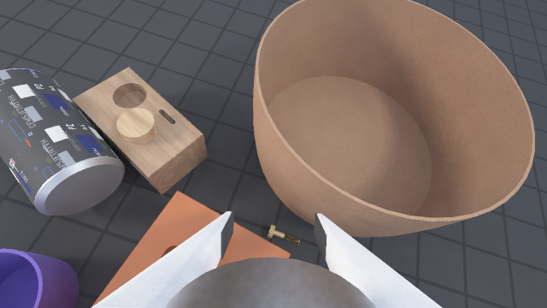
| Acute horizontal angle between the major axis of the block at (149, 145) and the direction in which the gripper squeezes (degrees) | 40 |
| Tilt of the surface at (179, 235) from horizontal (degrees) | 0 |
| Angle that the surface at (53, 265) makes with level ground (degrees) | 89 |
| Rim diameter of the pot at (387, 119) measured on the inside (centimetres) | 21.8 |
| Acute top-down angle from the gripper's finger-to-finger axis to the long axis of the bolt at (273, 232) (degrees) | 17 |
